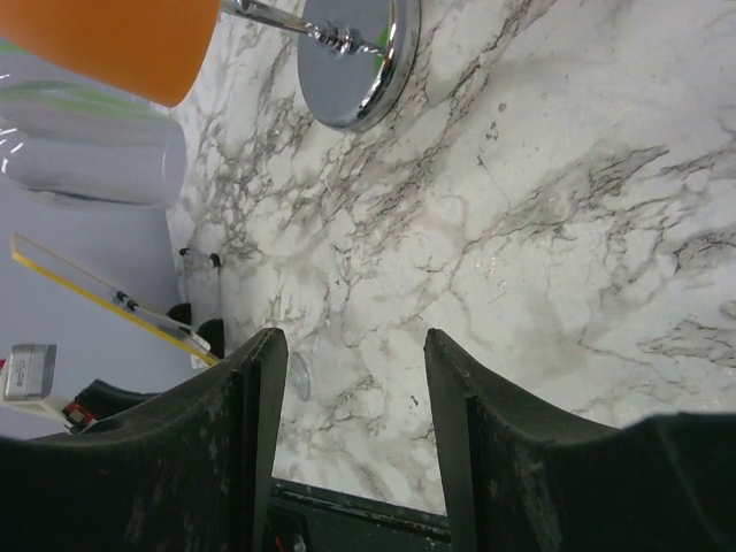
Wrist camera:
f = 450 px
The depth at point (634,75) is 8.9 inches.
Measured in 3D, the distance from point (182,201) to point (63,296) is 10.5 inches.
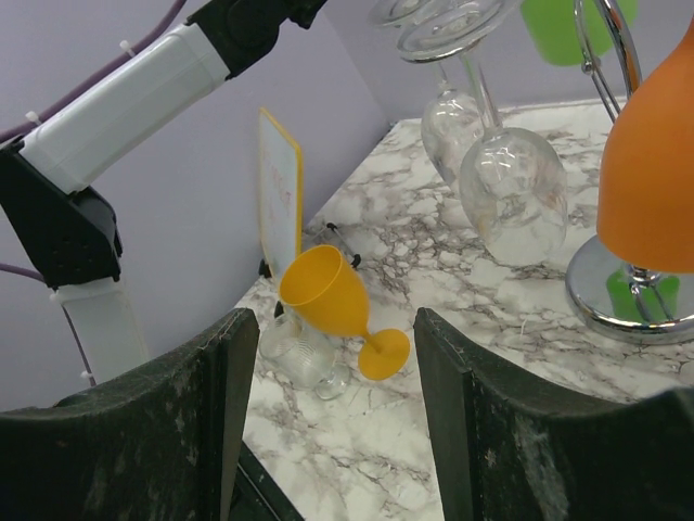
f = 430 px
The depth at point (389,449) is 18.0 inches.
Measured in 3D, the distance from point (389,449) to point (378,368) is 4.2 inches.
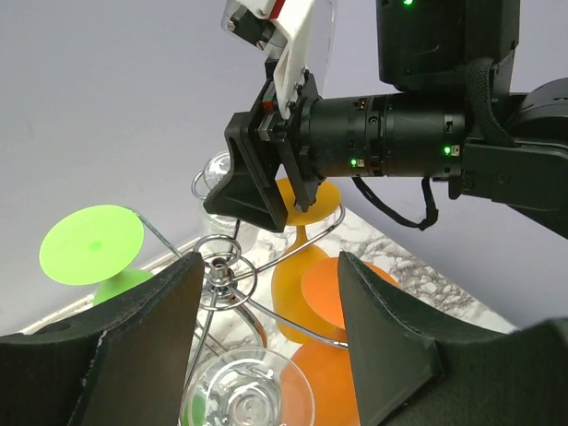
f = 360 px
The depth at point (43,163) is 18.0 inches.
Measured in 3D, the distance from point (107,40) to point (43,163) is 6.9 inches.
